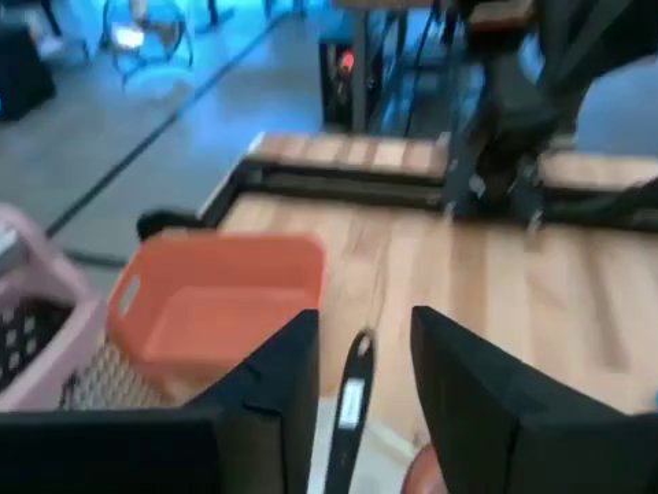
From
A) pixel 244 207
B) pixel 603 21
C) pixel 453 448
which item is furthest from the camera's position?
pixel 244 207

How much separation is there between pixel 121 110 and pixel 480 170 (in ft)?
9.96

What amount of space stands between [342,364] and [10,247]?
1.006 ft

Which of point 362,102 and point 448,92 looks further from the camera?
point 448,92

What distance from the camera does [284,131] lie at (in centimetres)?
262.1

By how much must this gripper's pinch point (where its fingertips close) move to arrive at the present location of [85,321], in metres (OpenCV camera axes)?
(-0.141, 0.020, 0.127)

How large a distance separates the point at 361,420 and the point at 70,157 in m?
2.82

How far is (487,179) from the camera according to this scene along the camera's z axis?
0.56 m

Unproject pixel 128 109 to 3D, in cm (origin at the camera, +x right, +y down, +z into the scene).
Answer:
(-136.9, -93.9, 301.8)

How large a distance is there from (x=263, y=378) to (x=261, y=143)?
0.74 meters

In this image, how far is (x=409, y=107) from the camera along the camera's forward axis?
2503 mm

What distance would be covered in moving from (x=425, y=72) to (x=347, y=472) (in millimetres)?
2788

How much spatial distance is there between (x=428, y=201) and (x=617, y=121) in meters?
2.35

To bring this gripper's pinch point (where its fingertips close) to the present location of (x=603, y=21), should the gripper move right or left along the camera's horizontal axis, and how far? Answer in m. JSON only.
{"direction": "right", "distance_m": 0.138}

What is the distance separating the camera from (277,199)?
0.66 m

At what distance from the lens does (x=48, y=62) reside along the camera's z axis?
358.2 cm

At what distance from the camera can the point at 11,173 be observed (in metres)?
2.49

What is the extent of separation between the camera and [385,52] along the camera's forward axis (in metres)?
2.56

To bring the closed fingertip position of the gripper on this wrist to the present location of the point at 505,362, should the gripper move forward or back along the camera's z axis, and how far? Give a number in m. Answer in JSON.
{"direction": "back", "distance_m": 0.035}

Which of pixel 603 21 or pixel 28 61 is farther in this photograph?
pixel 28 61

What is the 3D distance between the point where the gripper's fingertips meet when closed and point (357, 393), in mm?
217

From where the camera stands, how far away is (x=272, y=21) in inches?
165.32

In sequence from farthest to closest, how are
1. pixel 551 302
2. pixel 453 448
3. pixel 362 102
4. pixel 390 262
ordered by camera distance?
pixel 362 102
pixel 390 262
pixel 551 302
pixel 453 448

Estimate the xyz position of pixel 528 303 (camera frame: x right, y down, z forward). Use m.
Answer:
(0.219, 0.062, 0.485)

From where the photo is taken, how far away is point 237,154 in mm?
2465

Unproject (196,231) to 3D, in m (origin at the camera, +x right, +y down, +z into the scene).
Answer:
(-0.173, -0.021, 0.580)

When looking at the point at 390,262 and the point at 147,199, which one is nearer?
the point at 390,262
